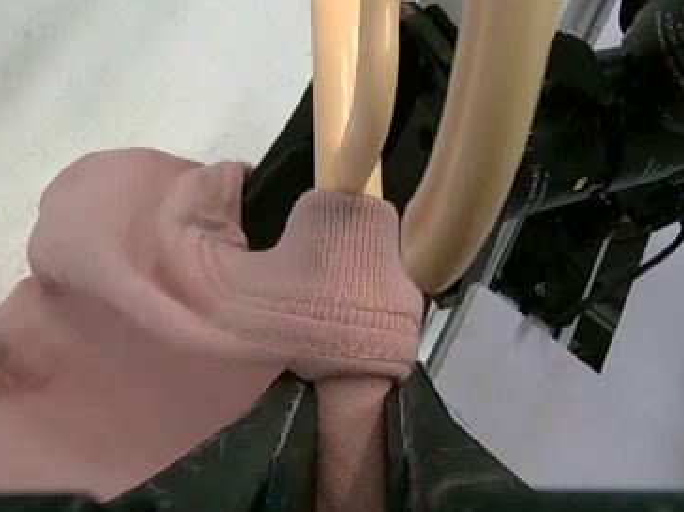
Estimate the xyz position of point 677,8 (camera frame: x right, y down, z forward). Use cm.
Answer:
(10.8, -8.0, 23.4)

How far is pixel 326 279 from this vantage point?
0.12m

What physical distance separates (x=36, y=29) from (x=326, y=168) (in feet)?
1.33

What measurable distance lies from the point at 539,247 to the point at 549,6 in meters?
0.49

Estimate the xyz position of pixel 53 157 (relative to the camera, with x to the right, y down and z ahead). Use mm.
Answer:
(-170, -58, 451)

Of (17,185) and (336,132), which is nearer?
(336,132)

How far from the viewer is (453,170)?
10.3 centimetres

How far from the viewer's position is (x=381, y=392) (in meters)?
0.12

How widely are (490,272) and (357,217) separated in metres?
0.43

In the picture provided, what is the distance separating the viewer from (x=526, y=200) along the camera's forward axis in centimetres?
26.1

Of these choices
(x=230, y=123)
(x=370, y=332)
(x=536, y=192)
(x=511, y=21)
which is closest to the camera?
(x=511, y=21)

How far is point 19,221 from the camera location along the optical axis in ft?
1.41

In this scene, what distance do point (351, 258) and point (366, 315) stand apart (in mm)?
10

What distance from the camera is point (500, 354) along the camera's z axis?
52.2 cm

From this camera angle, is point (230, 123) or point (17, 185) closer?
point (17, 185)

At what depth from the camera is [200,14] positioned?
518 millimetres

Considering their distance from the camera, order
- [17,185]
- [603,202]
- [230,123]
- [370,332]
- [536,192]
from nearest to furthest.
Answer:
[370,332] < [536,192] < [17,185] < [230,123] < [603,202]

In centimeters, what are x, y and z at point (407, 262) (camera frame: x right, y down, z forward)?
(1.1, 0.1, 12.4)

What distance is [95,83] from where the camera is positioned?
0.47 meters

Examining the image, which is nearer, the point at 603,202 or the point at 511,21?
the point at 511,21

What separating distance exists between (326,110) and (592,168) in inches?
6.63

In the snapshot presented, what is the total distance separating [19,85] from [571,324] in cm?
41.2

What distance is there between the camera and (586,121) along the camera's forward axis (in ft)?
0.87
